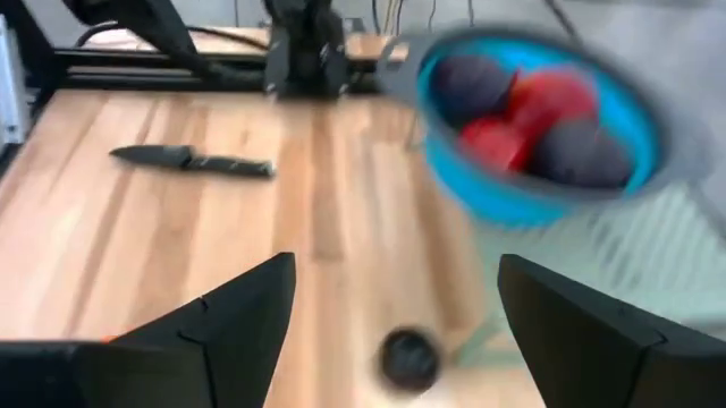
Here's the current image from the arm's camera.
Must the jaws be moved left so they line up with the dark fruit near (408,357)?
No
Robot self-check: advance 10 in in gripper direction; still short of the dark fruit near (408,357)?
No
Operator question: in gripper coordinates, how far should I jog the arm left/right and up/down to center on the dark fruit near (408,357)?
Right 1.0 in and down 6.8 in
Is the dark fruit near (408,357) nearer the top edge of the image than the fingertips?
No
